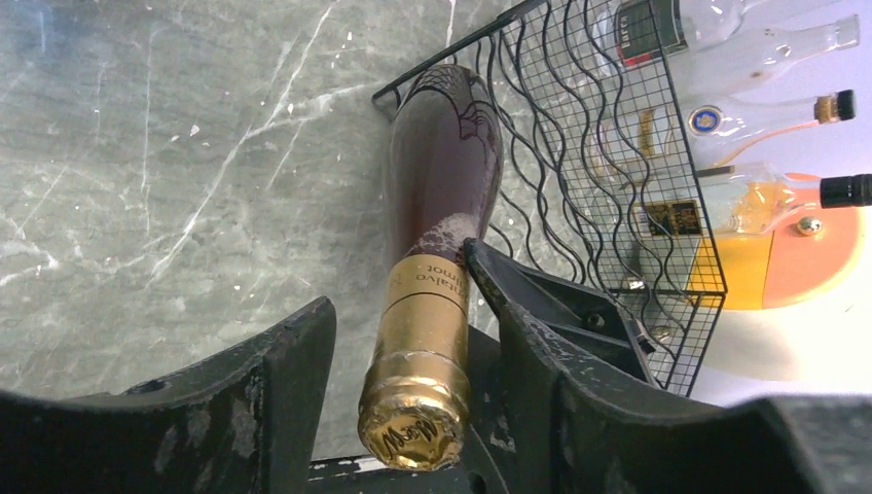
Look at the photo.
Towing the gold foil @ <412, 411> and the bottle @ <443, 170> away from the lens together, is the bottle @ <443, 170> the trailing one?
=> No.
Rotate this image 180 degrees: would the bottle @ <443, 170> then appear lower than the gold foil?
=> Yes.
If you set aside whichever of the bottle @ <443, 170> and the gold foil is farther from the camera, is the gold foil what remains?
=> Yes.
